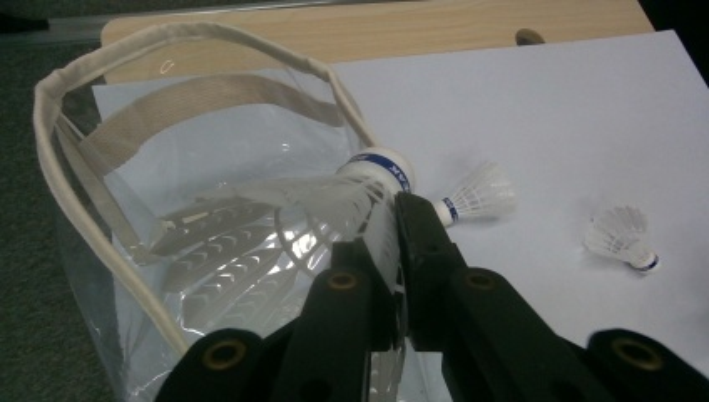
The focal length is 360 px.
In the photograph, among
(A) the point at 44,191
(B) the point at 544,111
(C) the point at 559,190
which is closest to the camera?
(C) the point at 559,190

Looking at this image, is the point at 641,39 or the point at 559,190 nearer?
the point at 559,190

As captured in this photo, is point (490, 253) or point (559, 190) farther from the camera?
point (559, 190)

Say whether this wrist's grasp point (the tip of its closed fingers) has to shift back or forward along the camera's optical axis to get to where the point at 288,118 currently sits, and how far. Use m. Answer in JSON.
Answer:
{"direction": "forward", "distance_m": 0.260}

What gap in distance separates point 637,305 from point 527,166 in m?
0.20

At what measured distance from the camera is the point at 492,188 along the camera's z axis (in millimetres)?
351

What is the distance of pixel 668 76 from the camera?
52.6 centimetres

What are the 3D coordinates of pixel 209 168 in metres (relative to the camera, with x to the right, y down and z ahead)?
(-0.140, -0.032, 0.349)

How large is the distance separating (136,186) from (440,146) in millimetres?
312

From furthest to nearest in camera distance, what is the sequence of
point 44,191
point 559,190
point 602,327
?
point 44,191 → point 559,190 → point 602,327

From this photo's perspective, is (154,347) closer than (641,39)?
Yes

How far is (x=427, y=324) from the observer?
0.260 feet

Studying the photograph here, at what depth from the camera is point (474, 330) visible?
0.06 meters

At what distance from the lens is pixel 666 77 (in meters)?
0.52

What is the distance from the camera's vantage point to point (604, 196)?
0.44 metres

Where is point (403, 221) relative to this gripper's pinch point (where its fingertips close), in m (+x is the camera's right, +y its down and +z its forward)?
(0.003, -0.002, -0.017)

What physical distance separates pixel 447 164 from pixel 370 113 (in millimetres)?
104

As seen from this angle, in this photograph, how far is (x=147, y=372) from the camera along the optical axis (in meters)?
0.30

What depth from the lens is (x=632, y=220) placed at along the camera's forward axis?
401mm

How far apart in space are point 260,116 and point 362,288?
1.104 ft

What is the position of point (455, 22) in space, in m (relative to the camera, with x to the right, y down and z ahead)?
(0.139, -0.247, 0.500)

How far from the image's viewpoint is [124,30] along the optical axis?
397mm

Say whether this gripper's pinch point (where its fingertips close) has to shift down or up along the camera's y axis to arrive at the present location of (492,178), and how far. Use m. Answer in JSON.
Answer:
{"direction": "up", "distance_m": 0.029}

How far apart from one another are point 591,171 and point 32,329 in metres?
1.24

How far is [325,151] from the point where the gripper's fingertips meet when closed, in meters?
0.28

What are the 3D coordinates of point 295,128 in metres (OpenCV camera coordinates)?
(-0.062, -0.075, 0.376)
